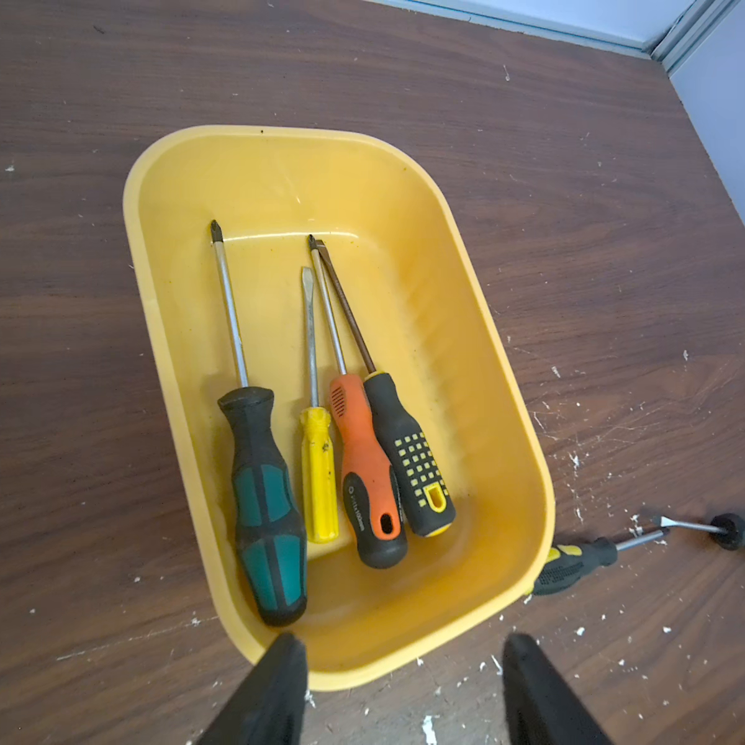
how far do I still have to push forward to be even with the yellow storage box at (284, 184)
0.217 metres
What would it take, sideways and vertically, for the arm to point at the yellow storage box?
0.069 metres left; 0.083 metres up
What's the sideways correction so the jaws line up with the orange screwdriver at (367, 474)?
0.016 metres left
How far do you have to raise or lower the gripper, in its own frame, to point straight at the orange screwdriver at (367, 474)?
0.042 metres down
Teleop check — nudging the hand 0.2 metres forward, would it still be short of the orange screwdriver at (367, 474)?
no
